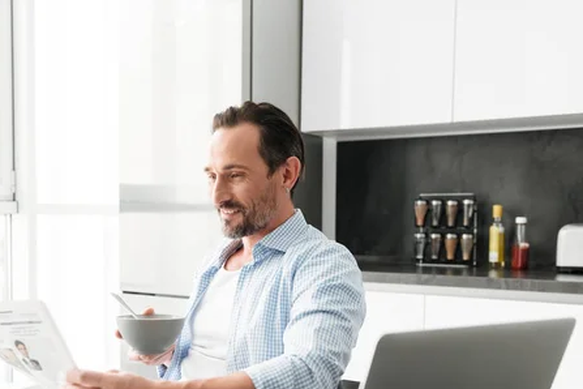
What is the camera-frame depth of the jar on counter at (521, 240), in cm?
308.7
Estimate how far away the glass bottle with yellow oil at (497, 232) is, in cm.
312.7
